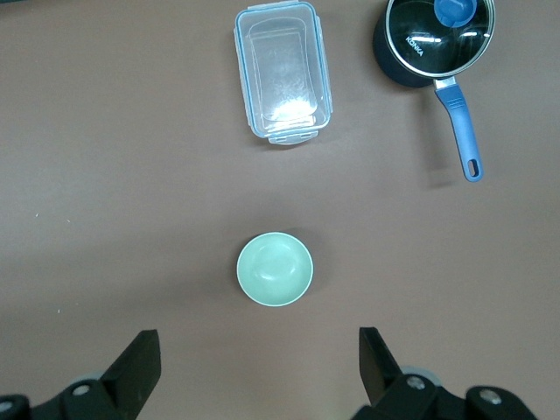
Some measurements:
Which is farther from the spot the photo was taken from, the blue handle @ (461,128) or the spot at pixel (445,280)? the spot at pixel (445,280)
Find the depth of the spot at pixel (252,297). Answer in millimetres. 616 millimetres
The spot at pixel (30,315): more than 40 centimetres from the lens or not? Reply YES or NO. YES
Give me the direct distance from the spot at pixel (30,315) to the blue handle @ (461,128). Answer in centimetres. 84.8 centimetres
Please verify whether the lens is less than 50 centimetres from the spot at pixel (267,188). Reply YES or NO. NO
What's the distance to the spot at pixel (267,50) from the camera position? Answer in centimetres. 55.1 centimetres
